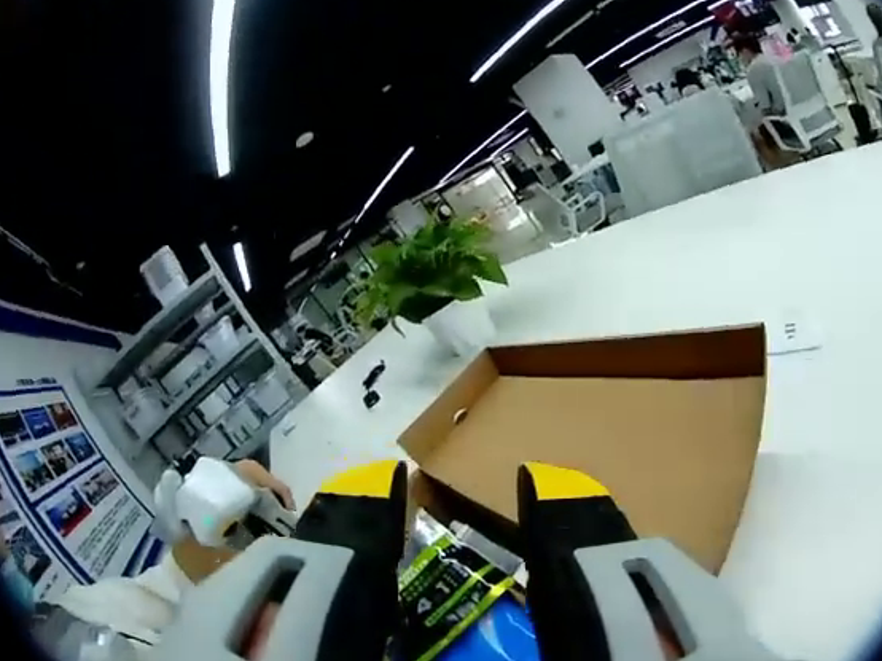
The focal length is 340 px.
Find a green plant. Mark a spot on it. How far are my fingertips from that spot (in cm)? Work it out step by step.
Where the fingertips would meet: pixel (478, 450), depth ≈ 12.8 cm
Green plant: pixel (440, 266), depth ≈ 70.8 cm
Forward = object depth − fingertip depth = 70.8 − 12.8 = 58.0 cm
Right of the fingertips ≈ -3.4 cm
Down from the fingertips ≈ -15.4 cm
Total distance = √(forward² + right² + down²) = √(58.0² + (-3.4)² + (-15.4)²) = 60.1 cm
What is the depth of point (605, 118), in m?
3.865
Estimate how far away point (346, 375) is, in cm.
147.0
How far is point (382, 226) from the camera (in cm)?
510.1
